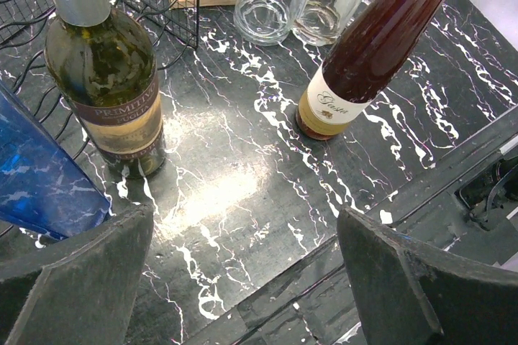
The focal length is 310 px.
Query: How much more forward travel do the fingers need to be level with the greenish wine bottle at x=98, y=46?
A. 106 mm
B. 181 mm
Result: A
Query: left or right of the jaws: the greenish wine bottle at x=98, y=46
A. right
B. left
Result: B
